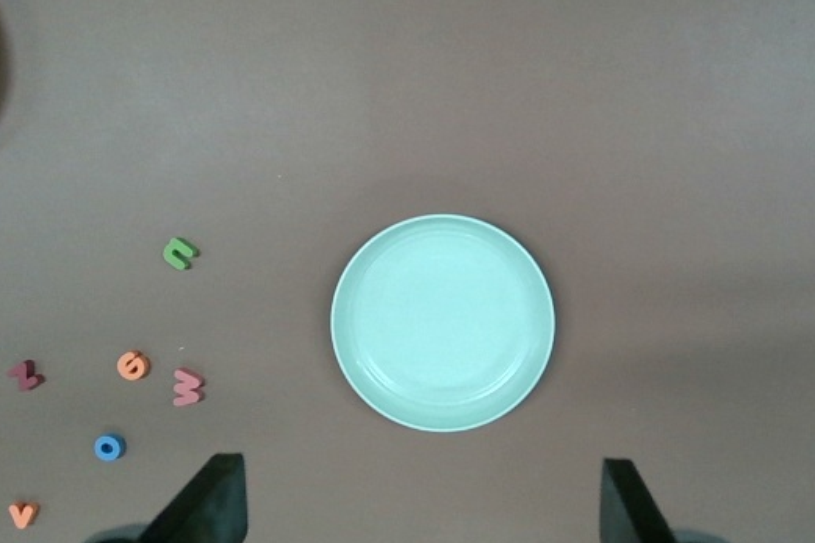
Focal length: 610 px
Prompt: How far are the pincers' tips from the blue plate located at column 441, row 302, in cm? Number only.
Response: 39.2

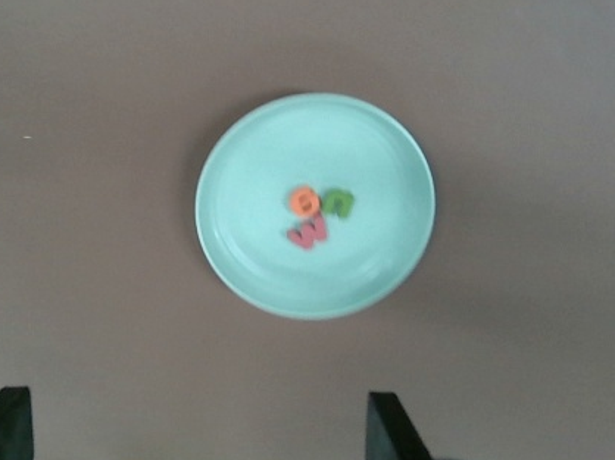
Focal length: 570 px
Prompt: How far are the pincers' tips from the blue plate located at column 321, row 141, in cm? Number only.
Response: 33.6

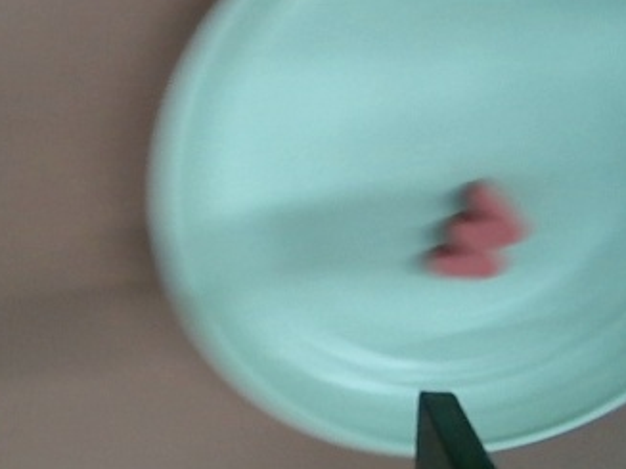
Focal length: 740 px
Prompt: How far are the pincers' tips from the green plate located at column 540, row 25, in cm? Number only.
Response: 15.4

